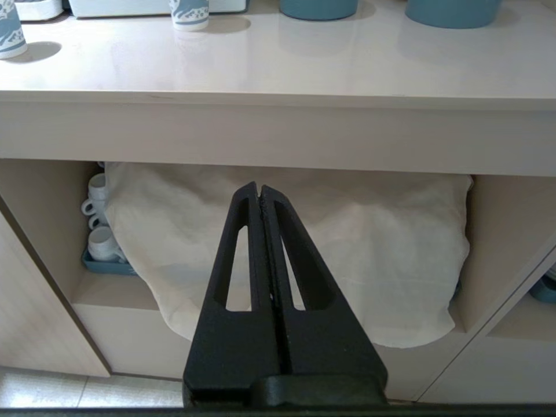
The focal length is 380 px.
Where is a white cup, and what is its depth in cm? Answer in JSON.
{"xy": [103, 247], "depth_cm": 81.3}
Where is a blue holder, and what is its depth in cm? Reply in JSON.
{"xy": [461, 19], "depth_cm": 50.2}
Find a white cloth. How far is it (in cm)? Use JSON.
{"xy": [384, 218], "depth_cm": 66.8}
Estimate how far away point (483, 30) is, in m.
0.499
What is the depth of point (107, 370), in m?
1.002
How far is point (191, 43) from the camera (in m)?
0.509
